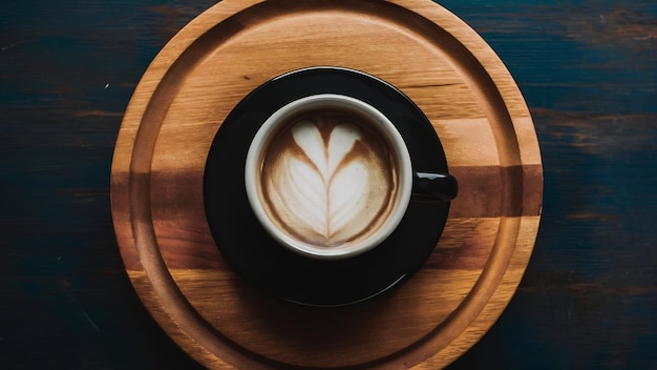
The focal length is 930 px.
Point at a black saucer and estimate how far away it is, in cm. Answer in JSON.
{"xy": [288, 263], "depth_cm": 55.4}
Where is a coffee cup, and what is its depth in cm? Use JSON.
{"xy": [333, 178], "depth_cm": 54.3}
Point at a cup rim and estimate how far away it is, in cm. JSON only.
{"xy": [270, 134], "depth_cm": 53.1}
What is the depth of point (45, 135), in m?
0.659
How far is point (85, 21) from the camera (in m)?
0.663
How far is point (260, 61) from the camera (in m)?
0.576
